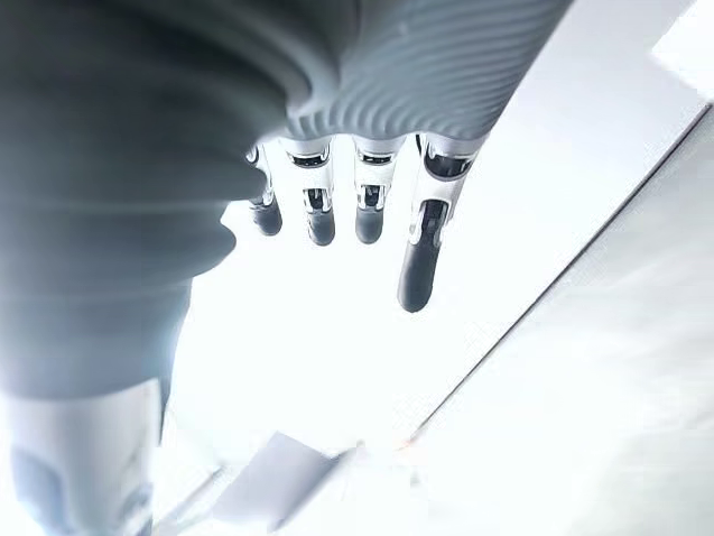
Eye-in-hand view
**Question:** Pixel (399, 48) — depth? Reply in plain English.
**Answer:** I'd estimate 0.06 m.

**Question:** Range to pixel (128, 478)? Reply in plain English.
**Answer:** About 0.06 m.

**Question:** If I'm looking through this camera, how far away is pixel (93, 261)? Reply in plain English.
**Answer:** 0.05 m from the camera.

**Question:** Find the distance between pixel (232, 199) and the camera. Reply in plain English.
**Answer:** It's roughly 0.06 m from the lens.

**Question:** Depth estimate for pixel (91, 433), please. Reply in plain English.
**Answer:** I'd say 0.06 m.

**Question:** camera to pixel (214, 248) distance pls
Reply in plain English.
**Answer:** I'd say 0.06 m.

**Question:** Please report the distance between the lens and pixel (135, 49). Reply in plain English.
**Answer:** About 0.04 m.

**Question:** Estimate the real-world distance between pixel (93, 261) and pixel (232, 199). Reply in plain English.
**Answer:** Just about 0.02 m.

